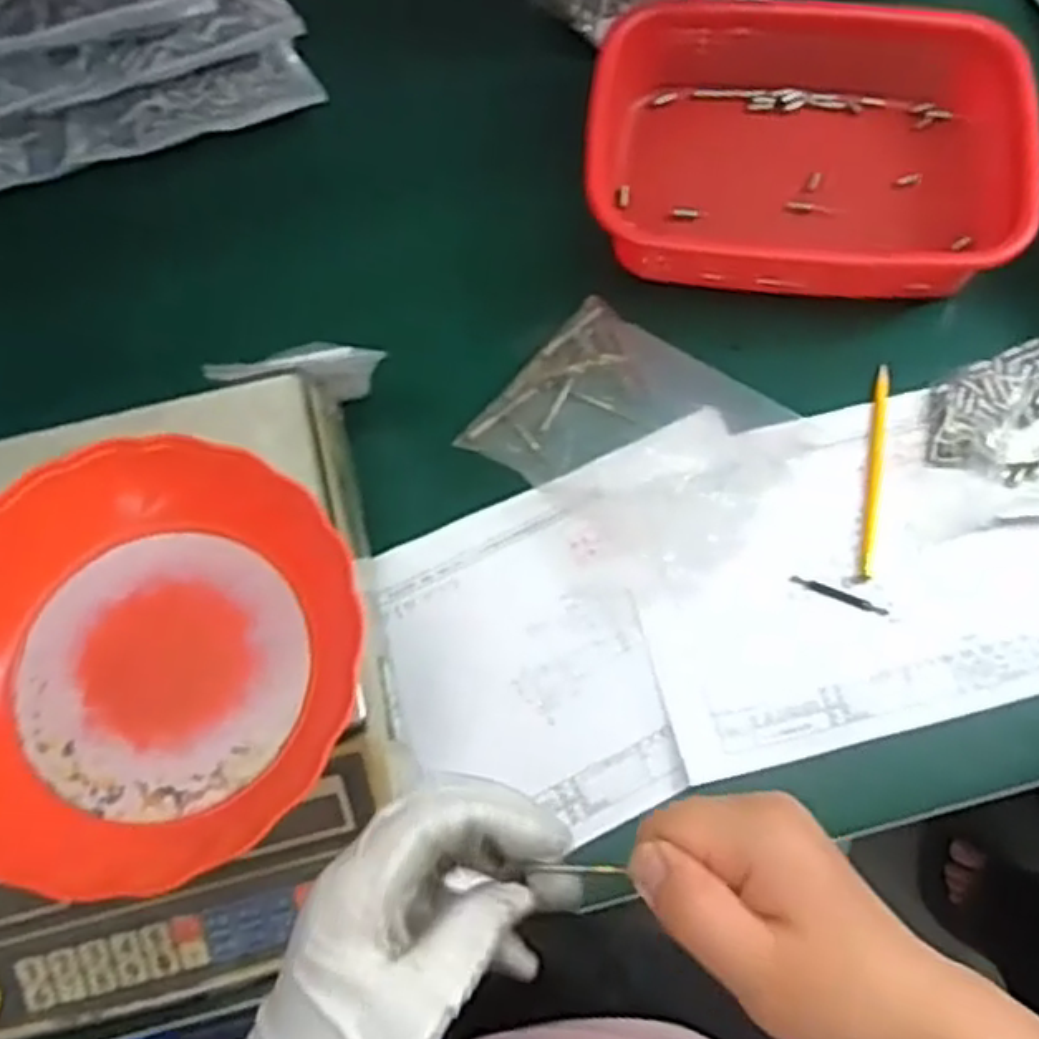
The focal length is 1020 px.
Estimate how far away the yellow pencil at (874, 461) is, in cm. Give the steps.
Edge pixels: (884, 365), (863, 585)
Actual size across the line of sight ≈ 14.5 cm
Size in pixels = √((884 - 863)² + (585 - 365)²) = 221 px
Depth = focal length × actual size / size in pixels = 1020 × 14.5 / 221 = 66.9 cm
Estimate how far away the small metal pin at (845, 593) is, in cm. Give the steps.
Edge pixels: (791, 578), (889, 613)
Actual size across the line of sight ≈ 6.6 cm
Size in pixels = √((889 - 791)² + (613 - 578)²) = 104 px
Depth = focal length × actual size / size in pixels = 1020 × 6.6 / 104 = 64.7 cm
